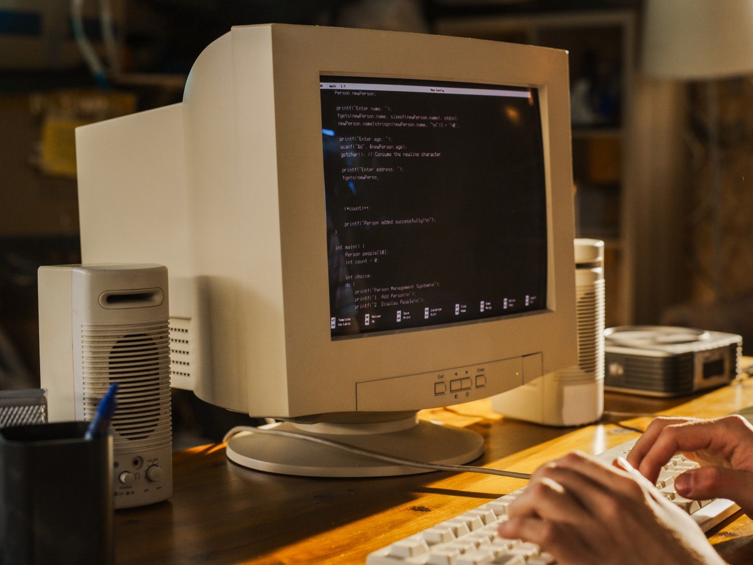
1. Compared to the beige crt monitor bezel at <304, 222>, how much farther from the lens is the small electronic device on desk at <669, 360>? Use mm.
373 millimetres.
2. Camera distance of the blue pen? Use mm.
941 millimetres.
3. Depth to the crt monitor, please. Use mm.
1170 millimetres.
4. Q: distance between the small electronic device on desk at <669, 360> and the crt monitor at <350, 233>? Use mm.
498 millimetres.
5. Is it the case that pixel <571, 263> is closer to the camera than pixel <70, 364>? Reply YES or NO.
NO.
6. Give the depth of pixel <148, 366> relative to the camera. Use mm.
1102 millimetres.
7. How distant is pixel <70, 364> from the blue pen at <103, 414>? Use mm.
178 millimetres.
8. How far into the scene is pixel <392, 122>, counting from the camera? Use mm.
1195 millimetres.
